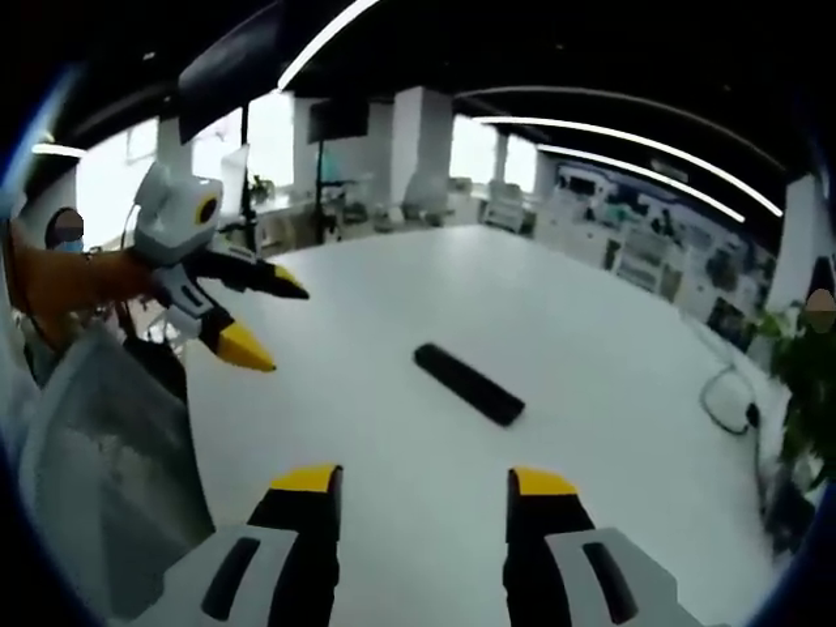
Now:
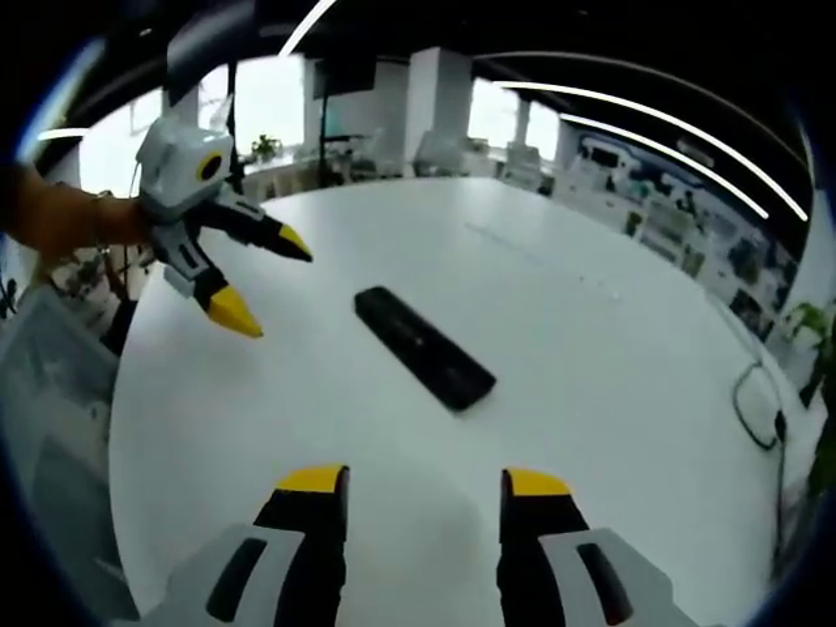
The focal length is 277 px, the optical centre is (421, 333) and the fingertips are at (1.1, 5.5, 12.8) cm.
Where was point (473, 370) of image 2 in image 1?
[498, 394]
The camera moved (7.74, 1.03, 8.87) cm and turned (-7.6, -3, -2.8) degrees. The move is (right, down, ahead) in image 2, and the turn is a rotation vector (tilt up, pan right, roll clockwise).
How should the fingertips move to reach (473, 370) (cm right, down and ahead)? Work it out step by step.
Same point in image 1: (498, 394)
Lens distortion: too large to triangulate
Estimated depth ≈ 19.7 cm
Right of the camera = (x − centre x) × depth ÷ focal length = (473 − 421) × 19.7 ÷ 277 = 3.7 cm
Down from the camera = (y − centre y) × depth ÷ focal length = (370 − 333) × 19.7 ÷ 277 = 2.6 cm
From the fingertips = (right, down, depth) − fingertips = (3.7, 2.6, 19.7) − (1.1, 5.5, 12.8) = (2.6, -2.9, 6.9) cm
Would closing now pinch that exact spot? no
